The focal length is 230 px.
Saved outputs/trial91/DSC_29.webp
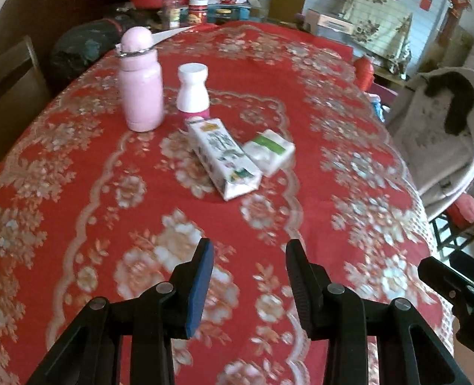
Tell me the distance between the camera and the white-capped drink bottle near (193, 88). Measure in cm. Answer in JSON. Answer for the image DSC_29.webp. {"estimate_cm": 29.1}
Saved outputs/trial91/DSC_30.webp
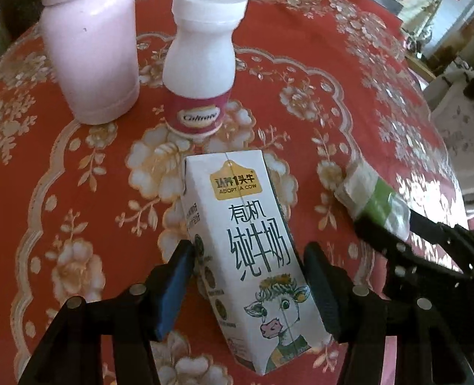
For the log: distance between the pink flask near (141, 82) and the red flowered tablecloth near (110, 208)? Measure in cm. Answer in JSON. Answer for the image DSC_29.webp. {"estimate_cm": 17.6}
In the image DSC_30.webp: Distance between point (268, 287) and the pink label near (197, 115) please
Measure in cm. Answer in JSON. {"estimate_cm": 11.3}
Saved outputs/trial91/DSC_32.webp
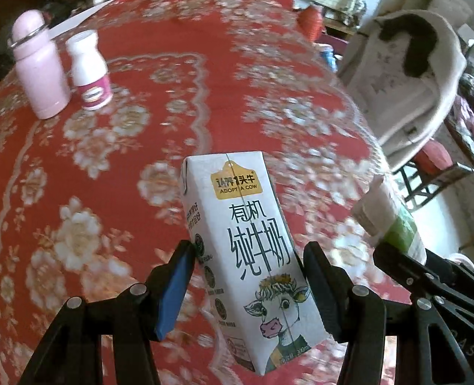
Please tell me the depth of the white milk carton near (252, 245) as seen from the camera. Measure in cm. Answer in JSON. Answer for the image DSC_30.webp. {"estimate_cm": 10.7}
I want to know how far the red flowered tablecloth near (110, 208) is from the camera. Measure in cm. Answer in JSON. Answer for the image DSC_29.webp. {"estimate_cm": 25.6}
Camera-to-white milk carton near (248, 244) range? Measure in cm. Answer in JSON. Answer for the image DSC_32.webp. {"estimate_cm": 10.5}
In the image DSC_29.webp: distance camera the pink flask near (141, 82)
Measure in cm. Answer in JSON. {"estimate_cm": 27.6}
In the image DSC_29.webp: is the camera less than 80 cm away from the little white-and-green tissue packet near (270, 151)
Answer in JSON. {"estimate": true}
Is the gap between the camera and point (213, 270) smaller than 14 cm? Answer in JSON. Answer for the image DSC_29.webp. {"estimate": false}
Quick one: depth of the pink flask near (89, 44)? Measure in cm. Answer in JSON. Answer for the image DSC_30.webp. {"estimate_cm": 9.4}
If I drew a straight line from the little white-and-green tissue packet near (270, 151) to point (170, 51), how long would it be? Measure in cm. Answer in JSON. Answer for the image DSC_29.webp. {"estimate_cm": 52.3}
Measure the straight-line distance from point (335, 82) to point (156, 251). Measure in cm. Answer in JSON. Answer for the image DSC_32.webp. {"estimate_cm": 42.6}
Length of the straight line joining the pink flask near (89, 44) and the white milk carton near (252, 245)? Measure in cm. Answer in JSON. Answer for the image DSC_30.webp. {"estimate_cm": 14.9}
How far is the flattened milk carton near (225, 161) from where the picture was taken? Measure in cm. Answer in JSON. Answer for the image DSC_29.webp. {"estimate_cm": 26.9}
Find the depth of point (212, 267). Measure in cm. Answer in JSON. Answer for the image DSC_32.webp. {"estimate_cm": 10.3}
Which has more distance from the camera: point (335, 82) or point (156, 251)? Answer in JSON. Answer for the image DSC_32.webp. {"estimate": "point (335, 82)"}
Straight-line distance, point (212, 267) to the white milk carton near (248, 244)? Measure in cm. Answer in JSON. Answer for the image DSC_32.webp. {"estimate_cm": 2.0}
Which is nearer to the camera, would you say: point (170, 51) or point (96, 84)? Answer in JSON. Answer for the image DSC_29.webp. {"estimate": "point (96, 84)"}
